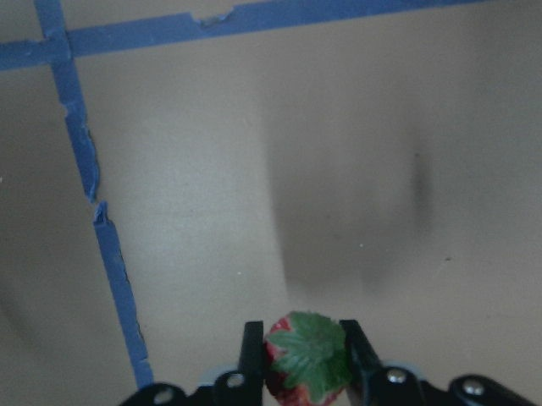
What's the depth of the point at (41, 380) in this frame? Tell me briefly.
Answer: The point at (41, 380) is at a depth of 20.3 cm.
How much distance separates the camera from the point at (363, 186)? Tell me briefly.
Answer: The point at (363, 186) appears at a camera distance of 16.7 cm.
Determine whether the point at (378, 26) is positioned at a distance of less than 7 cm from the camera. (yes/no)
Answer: no
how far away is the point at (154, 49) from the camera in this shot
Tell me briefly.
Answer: The camera is separated from the point at (154, 49) by 15.3 cm.
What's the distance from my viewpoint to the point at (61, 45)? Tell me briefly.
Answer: The z-distance from the camera to the point at (61, 45) is 15.3 cm.
